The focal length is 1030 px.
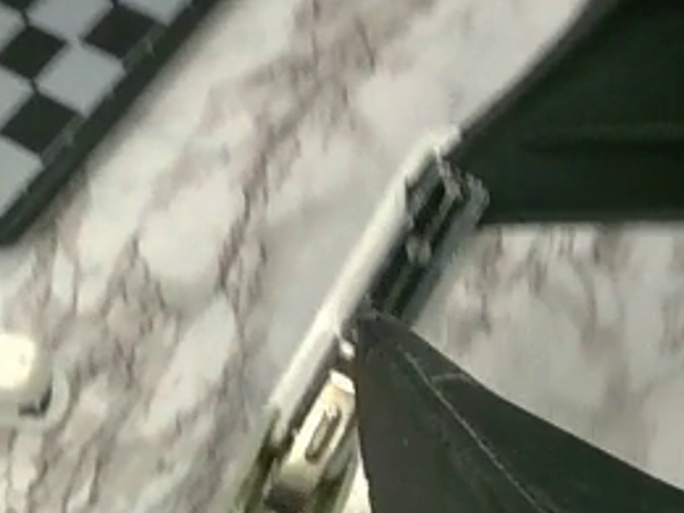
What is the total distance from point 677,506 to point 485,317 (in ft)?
1.34

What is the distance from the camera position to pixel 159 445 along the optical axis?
0.46 m

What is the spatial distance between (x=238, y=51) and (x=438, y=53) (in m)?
0.11

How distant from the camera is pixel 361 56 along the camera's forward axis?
1.862 ft

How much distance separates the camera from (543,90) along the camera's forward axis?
0.28 m

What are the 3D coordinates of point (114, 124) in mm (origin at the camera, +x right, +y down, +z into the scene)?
(-120, -69, 529)

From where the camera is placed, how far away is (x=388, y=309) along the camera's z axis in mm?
288

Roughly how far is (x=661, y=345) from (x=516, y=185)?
0.741ft

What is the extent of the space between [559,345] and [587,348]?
0.01m

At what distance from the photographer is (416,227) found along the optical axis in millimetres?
287

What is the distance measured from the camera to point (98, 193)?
522 millimetres

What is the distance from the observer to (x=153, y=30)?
1.803 feet

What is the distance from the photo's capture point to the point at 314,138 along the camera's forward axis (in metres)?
0.54

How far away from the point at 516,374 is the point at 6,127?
0.918 ft

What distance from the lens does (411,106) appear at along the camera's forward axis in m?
0.55

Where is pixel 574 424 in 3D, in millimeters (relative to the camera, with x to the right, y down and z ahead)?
(98, 72, 466)

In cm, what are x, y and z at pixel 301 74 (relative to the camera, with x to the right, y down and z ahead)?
(-2.3, -9.9, 56.1)
